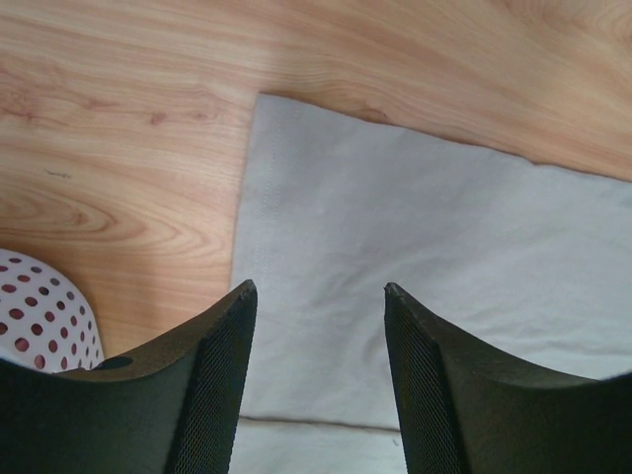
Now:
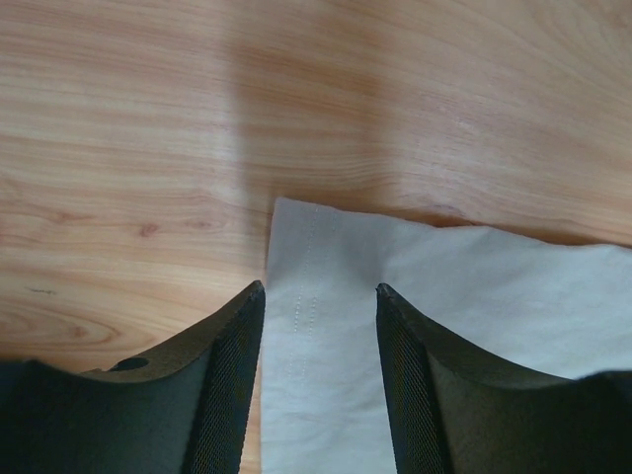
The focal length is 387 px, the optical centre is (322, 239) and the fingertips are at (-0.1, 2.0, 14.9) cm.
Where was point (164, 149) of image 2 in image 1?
[179, 50]
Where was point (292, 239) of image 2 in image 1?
[267, 131]
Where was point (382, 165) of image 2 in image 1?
[333, 74]
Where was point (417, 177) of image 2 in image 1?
[356, 85]
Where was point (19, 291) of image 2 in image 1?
[38, 174]
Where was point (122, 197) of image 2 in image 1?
[142, 89]
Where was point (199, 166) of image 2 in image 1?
[204, 66]
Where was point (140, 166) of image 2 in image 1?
[160, 63]
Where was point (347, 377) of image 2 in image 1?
[301, 270]
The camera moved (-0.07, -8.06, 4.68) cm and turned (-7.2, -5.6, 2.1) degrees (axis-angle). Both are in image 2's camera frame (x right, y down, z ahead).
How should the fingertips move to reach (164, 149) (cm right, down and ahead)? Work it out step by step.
Same point in image 1: (179, 50)
Lens distortion: small
Without the rotation = (179, 50) rotated by (7.2, 5.6, -2.1) degrees = (204, -2)
Shift in y = -2 - 149 = -151 px
Pixels from centre = -2 - 239 = -241 px
Depth = (focal length * move down - pixels from centre * move ahead) / shift = (387 * (-8.06) - (-241) * 4.68) / (-151) = (-3119.22 - (-1127.88)) / (-151) = -1991.34 / (-151) = 13.2 cm
Right of the camera = (x - centre x) * depth / focal length = (164 - 322) * 13.2 / 387 = -5.4 cm
Down from the camera = (y - centre y) * depth / focal length = (149 - 239) * 13.2 / 387 = -3.1 cm
From the fingertips = (right, down, depth) - fingertips = (-5.4, -3.1, 13.2) - (-0.1, 2.0, 14.9) = (-5.3, -5.1, -1.7) cm
Between the fingers? no
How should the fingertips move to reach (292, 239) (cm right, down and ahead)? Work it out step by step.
Same point in image 1: (267, 131)
Lens distortion: small
Without the rotation = (267, 131) rotated by (7.2, 5.6, -2.1) degrees = (299, 79)
Shift in y = 79 - 239 = -160 px
Pixels from centre = 79 - 239 = -160 px
Depth = (focal length * move down - pixels from centre * move ahead) / shift = (387 * (-8.06) - (-160) * 4.68) / (-160) = (-3119.22 - (-748.8)) / (-160) = -2370.42 / (-160) = 14.8 cm
Right of the camera = (x - centre x) * depth / focal length = (292 - 322) * 14.8 / 387 = -1.1 cm
Down from the camera = (y - centre y) * depth / focal length = (239 - 239) * 14.8 / 387 = 0.0 cm
From the fingertips = (right, down, depth) - fingertips = (-1.1, 0.0, 14.8) - (-0.1, 2.0, 14.9) = (-1.0, -2.0, -0.1) cm
Between the fingers? maybe
